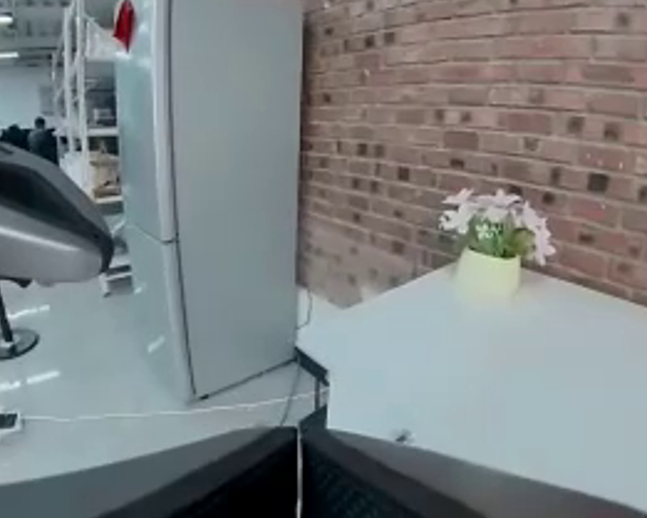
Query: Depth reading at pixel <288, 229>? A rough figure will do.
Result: That's 1.5 metres.
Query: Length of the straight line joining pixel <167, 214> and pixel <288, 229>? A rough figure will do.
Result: Close to 0.5 metres.
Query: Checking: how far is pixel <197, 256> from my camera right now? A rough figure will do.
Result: I'd estimate 1.2 metres.
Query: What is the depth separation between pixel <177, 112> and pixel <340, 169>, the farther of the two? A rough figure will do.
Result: Something like 0.3 metres.
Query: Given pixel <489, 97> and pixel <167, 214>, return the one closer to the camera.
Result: That would be pixel <489, 97>.
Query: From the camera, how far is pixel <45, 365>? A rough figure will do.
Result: The depth is 1.5 metres.
